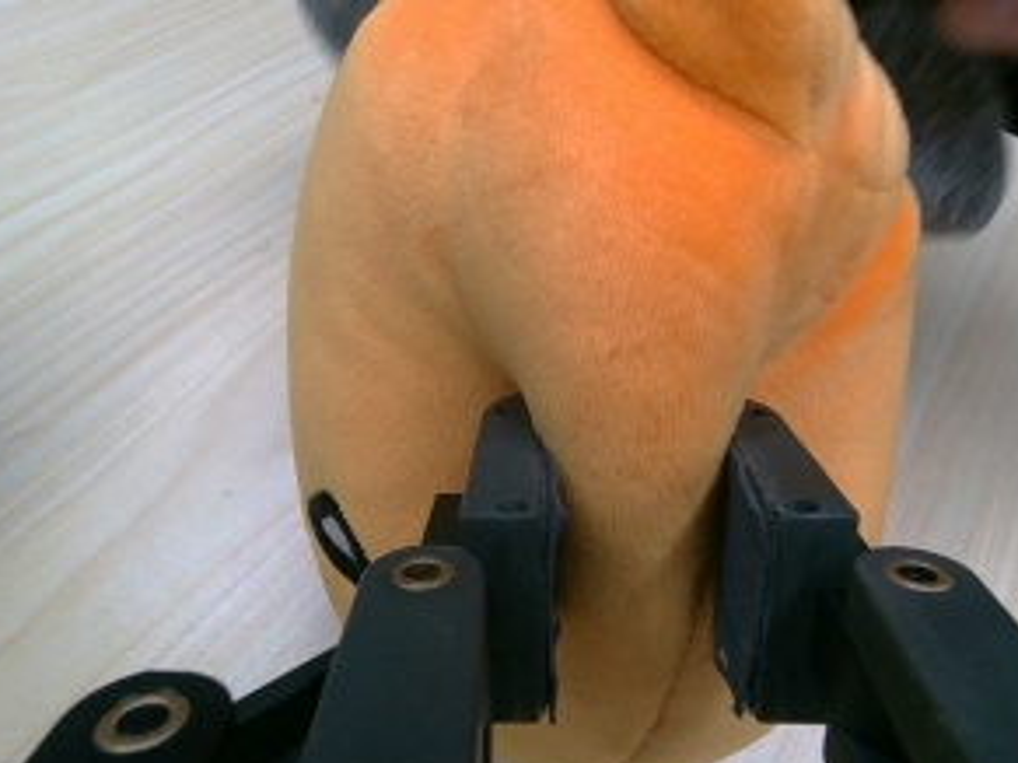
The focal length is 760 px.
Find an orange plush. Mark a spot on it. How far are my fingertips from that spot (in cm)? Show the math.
Where the fingertips would meet: pixel (624, 470), depth ≈ 11.4 cm
Orange plush: pixel (606, 225), depth ≈ 8.5 cm
Forward = object depth - fingertip depth = 8.5 - 11.4 = -2.9 cm
Right of the fingertips ≈ -0.4 cm
Down from the fingertips ≈ -2.9 cm
Distance = sqrt(forward^2 + right^2 + down^2) = sqrt((-2.9)^2 + (-0.4)^2 + (-2.9)^2) = 4.1 cm
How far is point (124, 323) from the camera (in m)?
0.209
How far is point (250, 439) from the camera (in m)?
0.192
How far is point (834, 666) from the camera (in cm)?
7.9
